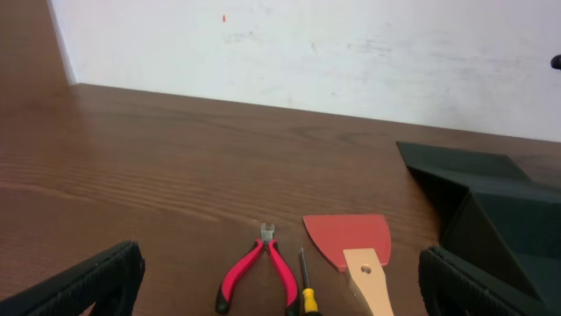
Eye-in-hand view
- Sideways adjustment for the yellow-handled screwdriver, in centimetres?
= 2.4 right
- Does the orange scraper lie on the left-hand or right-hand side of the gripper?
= right
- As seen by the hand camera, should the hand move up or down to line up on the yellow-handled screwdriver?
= down
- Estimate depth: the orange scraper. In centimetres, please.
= 30.8
